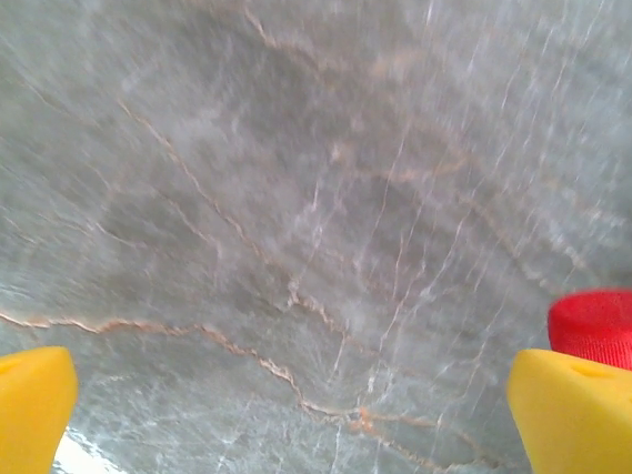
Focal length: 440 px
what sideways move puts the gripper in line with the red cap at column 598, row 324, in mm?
right: 88
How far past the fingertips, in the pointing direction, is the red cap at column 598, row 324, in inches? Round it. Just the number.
1
